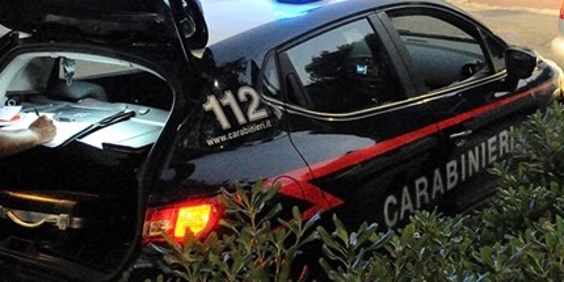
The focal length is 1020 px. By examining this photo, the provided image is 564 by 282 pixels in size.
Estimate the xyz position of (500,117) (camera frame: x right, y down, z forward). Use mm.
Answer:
(1033, -112, 4793)

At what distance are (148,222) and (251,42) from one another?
83cm

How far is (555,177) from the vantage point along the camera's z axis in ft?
11.0

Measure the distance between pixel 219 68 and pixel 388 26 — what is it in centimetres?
109

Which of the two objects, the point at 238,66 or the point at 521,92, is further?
the point at 521,92

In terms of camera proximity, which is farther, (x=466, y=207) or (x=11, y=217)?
(x=466, y=207)

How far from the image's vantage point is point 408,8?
4.56 metres

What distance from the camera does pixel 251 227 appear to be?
2426 millimetres

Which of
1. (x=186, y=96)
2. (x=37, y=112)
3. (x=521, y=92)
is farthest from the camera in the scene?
(x=521, y=92)

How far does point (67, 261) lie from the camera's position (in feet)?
11.2

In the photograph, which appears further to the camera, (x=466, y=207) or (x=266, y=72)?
(x=466, y=207)

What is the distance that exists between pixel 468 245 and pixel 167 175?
1.17 meters

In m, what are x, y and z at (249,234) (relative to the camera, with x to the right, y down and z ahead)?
(-0.08, 0.22, 2.38)

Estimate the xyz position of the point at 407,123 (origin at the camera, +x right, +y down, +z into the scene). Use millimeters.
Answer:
(511, -70, 4135)

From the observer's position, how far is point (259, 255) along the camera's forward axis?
7.73 ft

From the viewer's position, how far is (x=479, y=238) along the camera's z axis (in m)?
2.80

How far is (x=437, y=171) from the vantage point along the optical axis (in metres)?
4.26

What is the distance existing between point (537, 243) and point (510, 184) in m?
0.87

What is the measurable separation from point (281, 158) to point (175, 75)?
46 cm

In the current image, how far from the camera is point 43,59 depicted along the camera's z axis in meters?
4.44

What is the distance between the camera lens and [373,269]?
7.15ft

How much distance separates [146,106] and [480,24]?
188 cm

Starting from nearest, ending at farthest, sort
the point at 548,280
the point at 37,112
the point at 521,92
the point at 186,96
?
the point at 548,280 → the point at 186,96 → the point at 37,112 → the point at 521,92
